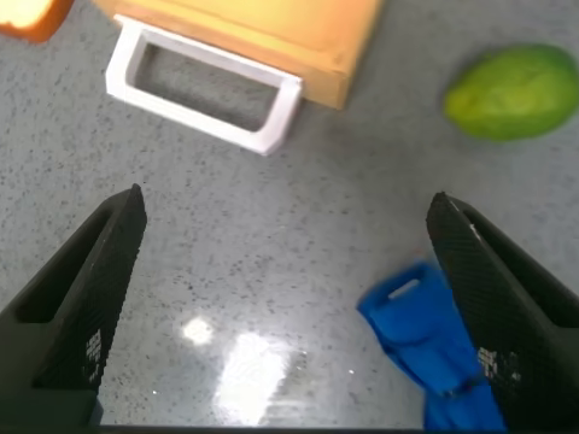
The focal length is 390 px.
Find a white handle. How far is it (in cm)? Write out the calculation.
Pixel: (261, 140)
Edge pixels: (112, 54), (290, 119)
Size in the image = sqrt((290 - 112)**2 + (119 - 54)**2) = 189 px
Real size ~ 14.7 cm
Distance from the camera = focal length * real size / size in the image = 390 * 14.7 / 189 = 30.3 cm
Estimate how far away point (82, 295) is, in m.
0.08
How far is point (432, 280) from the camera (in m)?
0.26
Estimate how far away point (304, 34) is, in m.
0.25
